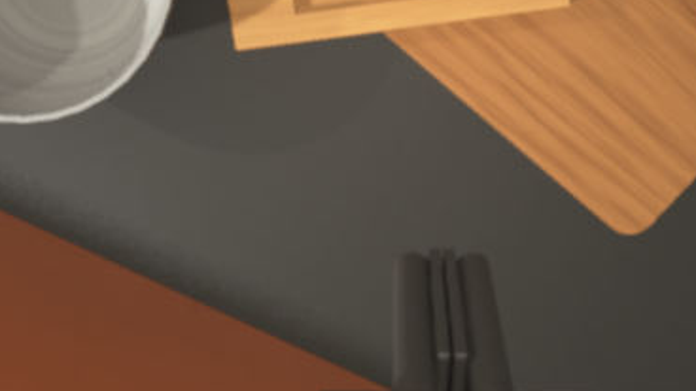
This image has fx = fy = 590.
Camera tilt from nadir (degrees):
15
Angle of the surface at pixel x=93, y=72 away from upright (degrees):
37
